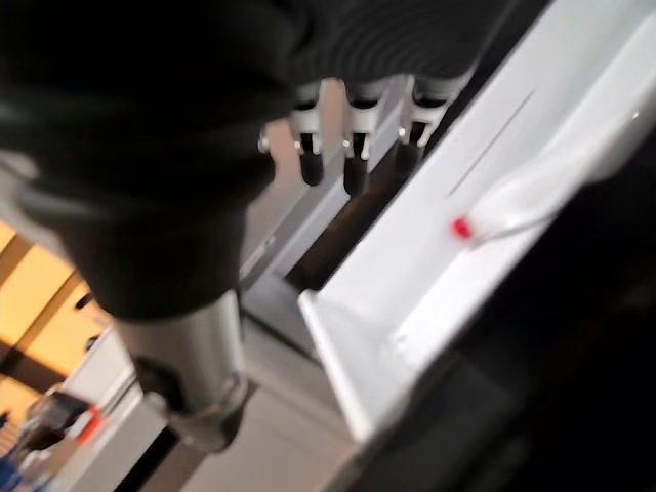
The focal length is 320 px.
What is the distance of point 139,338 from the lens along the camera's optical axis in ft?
0.228

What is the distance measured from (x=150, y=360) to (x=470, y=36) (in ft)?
0.334

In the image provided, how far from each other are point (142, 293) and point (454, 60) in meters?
0.088

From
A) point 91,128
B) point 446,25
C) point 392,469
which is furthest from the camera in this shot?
point 392,469

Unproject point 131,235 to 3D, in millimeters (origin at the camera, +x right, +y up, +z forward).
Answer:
(-30, 4, 54)

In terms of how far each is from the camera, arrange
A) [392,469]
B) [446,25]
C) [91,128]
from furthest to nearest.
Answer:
[392,469], [446,25], [91,128]

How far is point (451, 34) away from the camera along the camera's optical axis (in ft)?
0.227

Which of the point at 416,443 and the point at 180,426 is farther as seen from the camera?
the point at 416,443

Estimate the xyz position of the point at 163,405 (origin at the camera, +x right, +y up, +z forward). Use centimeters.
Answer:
(-3.7, -3.5, 8.0)

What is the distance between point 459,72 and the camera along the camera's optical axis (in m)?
0.086

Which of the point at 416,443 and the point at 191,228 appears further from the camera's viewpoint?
the point at 416,443

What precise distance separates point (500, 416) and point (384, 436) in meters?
0.051

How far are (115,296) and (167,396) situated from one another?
3.1cm

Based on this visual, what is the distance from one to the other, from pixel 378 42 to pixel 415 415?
0.151 meters

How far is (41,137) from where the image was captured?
0.045 m

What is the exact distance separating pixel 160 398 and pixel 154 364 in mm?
11

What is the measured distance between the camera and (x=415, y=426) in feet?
0.492

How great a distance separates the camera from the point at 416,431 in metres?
0.149

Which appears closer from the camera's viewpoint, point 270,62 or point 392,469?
point 270,62

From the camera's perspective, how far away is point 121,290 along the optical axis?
0.062 metres

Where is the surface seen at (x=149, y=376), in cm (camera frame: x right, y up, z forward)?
(-3.8, -2.7, 7.6)

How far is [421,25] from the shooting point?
64 mm

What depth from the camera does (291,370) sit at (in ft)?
1.459
